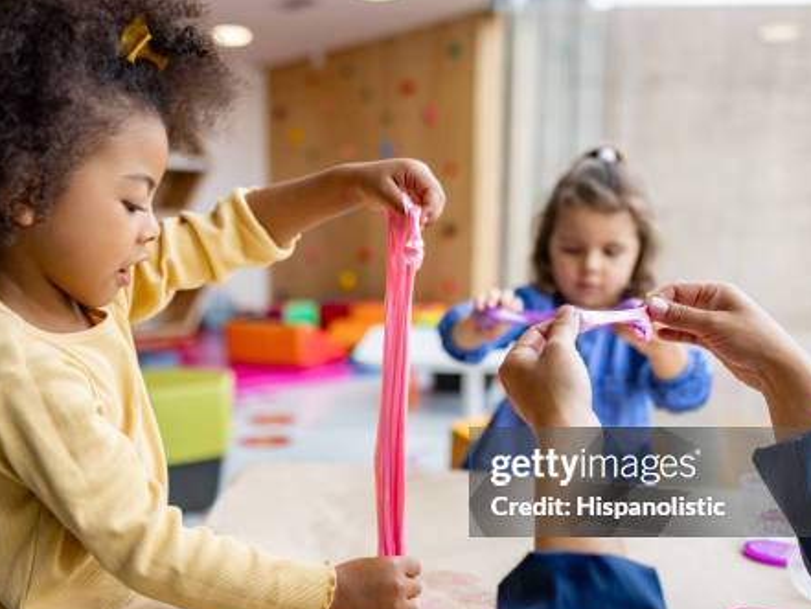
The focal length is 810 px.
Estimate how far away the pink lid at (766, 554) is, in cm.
85.9
